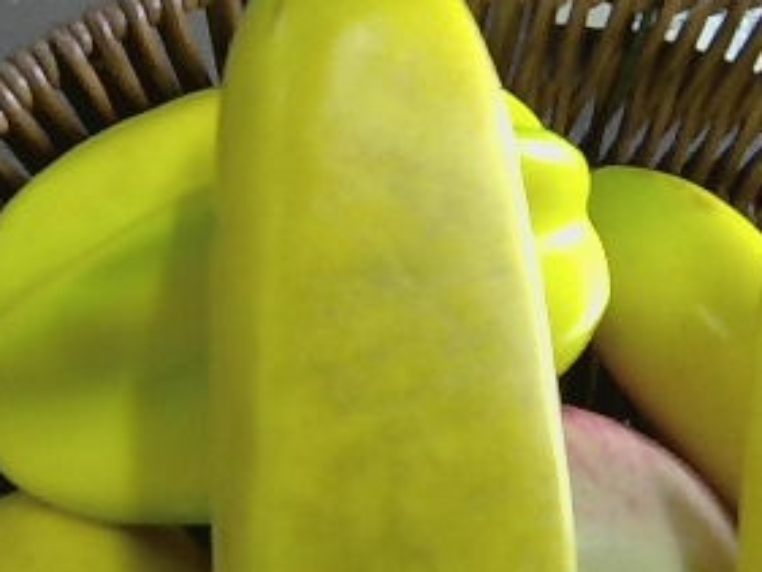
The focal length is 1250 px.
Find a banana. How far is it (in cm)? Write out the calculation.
Location: (391, 489)
Opposite edges: (216, 404), (557, 395)
Size in pixels = sqrt((557 - 216)^2 + (404 - 395)^2) = 341 px
Actual size: about 3.7 cm
Distance = focal length * actual size / size in pixels = 1250 * 3.7 / 341 = 13.6 cm
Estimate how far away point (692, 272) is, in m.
0.191
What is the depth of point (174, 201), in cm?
17.1
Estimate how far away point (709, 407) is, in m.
0.182
